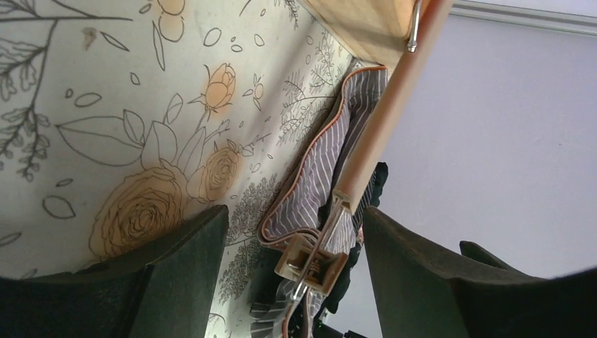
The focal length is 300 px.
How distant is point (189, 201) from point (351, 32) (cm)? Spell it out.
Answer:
fourteen centimetres
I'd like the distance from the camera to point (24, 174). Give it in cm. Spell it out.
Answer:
seven centimetres
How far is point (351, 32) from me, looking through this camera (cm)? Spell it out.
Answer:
eighteen centimetres
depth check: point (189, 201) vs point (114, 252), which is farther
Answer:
point (189, 201)
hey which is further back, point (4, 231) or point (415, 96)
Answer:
point (415, 96)
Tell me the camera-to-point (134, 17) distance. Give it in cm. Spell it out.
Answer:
eight centimetres
